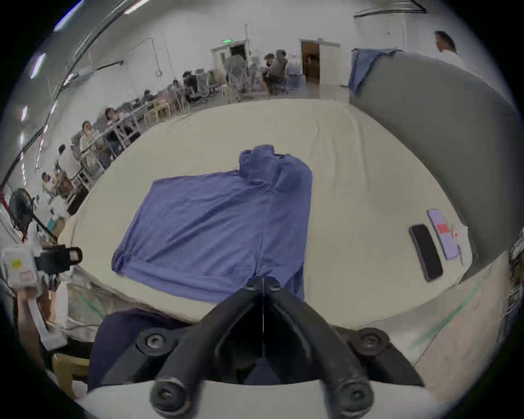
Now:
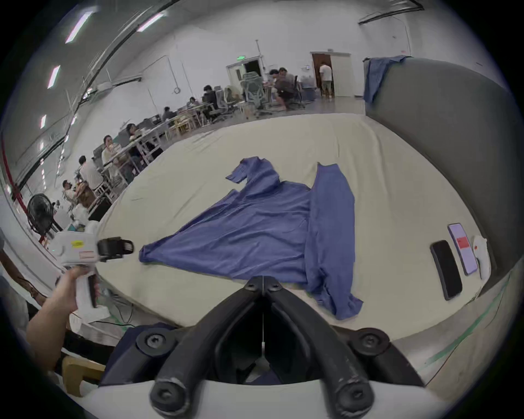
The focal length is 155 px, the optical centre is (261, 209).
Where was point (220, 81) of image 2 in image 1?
[204, 65]
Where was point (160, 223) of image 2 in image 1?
[136, 209]
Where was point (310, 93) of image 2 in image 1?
[295, 80]
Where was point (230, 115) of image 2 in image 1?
[211, 98]
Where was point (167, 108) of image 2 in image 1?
[147, 91]
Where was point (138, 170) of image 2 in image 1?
[115, 155]
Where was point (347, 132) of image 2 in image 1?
[328, 119]
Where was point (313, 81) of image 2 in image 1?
[299, 68]
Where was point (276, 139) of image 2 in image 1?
[255, 123]
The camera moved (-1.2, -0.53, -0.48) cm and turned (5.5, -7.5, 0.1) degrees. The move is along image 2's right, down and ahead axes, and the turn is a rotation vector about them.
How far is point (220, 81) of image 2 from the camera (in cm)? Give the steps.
Same point in image 1: (204, 65)
Lens distortion: too large to triangulate
Depth ≈ 518.3 cm
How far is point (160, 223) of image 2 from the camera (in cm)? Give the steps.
Same point in image 1: (136, 209)
Lens distortion: too large to triangulate
Depth ≈ 50.6 cm
